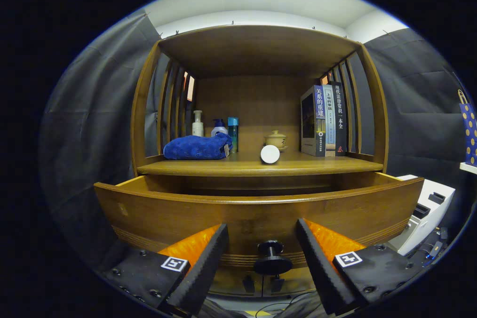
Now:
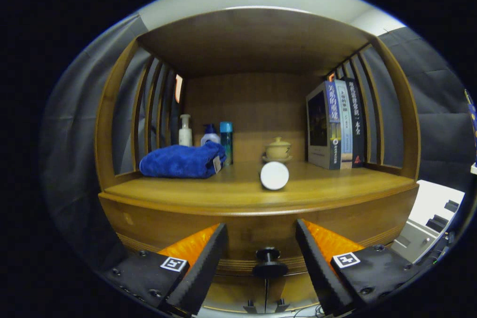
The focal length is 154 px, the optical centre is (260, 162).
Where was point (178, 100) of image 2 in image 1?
[190, 98]
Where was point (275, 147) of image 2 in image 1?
[273, 138]
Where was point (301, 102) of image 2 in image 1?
[296, 102]
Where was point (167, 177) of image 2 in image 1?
[187, 158]
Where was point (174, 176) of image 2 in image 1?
[193, 158]
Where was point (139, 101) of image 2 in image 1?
[163, 98]
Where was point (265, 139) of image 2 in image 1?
[265, 132]
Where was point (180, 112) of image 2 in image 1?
[193, 108]
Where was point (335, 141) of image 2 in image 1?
[320, 134]
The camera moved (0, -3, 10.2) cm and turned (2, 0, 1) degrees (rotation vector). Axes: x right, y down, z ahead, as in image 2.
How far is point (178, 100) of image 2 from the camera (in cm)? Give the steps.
In image 1: (190, 98)
Lens distortion: too large to triangulate
Depth: about 45.4 cm
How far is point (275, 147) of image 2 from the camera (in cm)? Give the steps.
In image 1: (273, 138)
Lens distortion: small
Without the rotation = (273, 138) rotated by (-2, 0, -1) degrees = (273, 143)
Disparity in y = 143 - 147 = -4 px, too small to triangulate
Depth: about 44.0 cm
